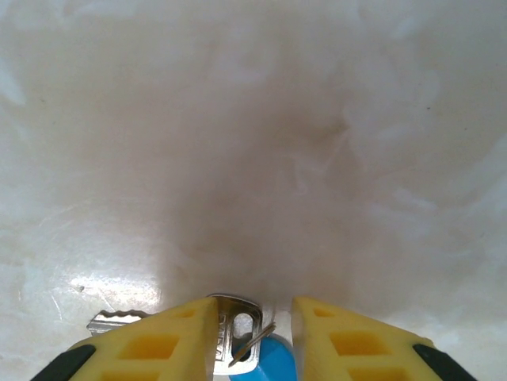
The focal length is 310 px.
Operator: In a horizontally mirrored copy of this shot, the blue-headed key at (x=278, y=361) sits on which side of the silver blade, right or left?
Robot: left
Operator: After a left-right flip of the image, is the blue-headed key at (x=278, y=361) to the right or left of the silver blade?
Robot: left
